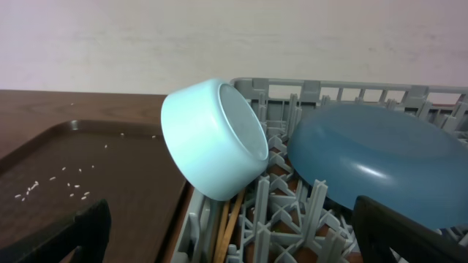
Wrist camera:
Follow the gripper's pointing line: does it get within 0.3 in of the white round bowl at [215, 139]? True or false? false
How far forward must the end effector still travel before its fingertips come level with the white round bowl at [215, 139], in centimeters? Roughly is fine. About 9 cm.
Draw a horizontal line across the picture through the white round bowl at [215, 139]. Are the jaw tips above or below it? Below.
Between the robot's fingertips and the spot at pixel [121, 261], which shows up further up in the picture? The robot's fingertips.
